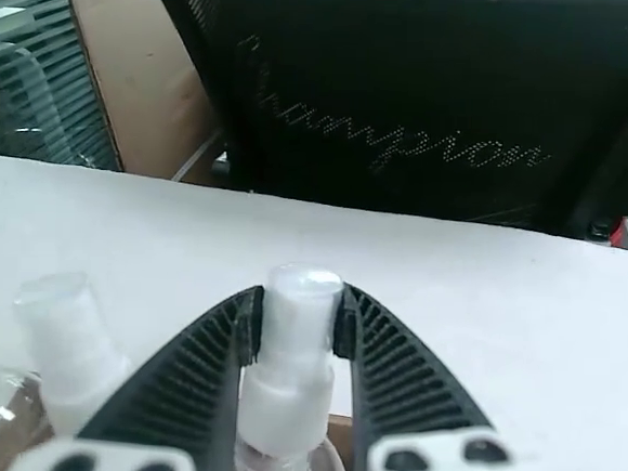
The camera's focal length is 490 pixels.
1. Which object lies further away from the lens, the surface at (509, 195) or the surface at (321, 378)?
the surface at (509, 195)
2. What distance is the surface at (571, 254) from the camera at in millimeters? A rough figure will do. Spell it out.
three hundred thirty-four millimetres
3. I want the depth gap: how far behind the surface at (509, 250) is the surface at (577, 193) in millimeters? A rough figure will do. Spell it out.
one hundred twenty-five millimetres
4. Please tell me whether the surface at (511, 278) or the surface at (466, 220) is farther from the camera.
the surface at (466, 220)
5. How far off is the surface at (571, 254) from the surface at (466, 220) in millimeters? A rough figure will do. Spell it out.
one hundred fifty-seven millimetres
